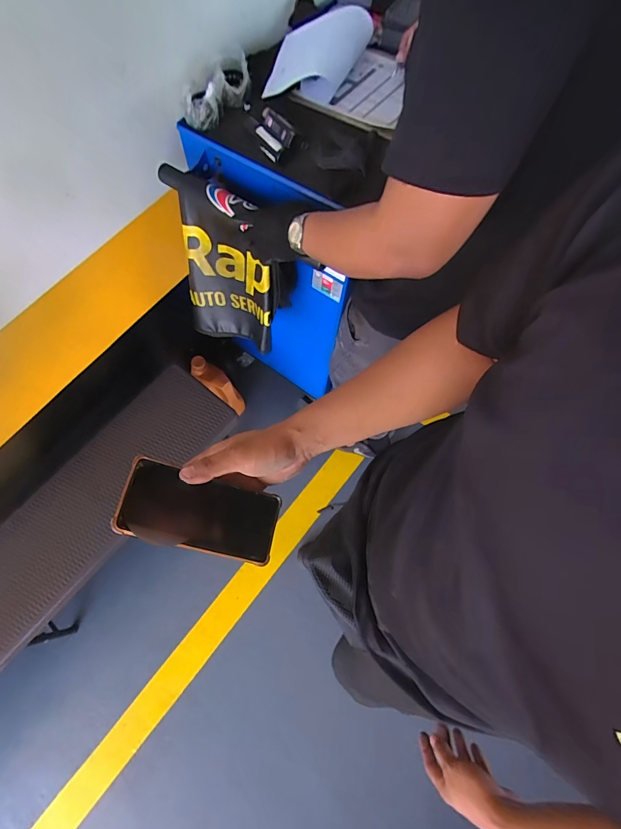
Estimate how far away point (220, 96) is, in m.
0.775
